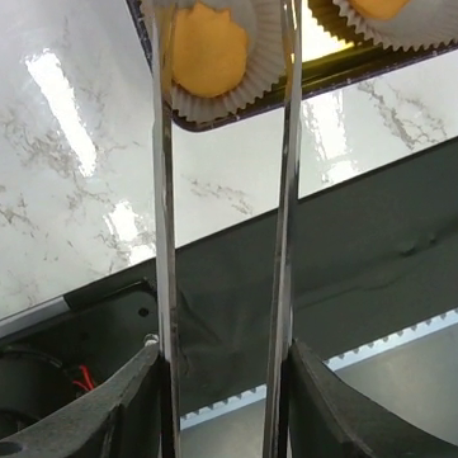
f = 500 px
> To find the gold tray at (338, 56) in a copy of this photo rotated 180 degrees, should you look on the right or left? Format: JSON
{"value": "left"}
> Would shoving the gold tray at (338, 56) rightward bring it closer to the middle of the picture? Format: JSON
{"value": "no"}
